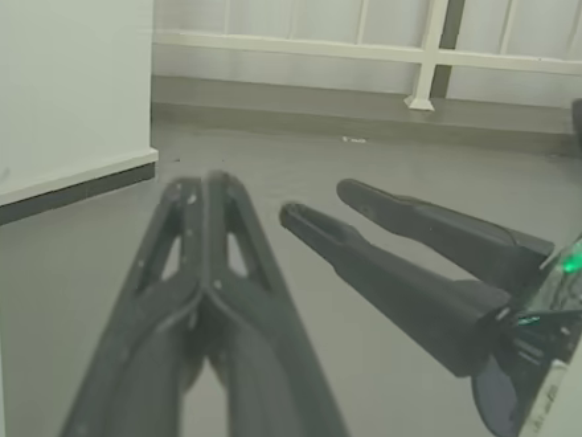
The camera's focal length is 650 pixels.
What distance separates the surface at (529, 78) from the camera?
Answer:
2066 mm
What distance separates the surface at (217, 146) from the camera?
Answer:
1709 mm
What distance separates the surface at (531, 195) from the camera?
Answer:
1676 mm
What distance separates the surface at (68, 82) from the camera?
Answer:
1246 mm
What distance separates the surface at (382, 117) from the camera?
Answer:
2038 mm
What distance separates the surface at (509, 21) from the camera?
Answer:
1975 mm
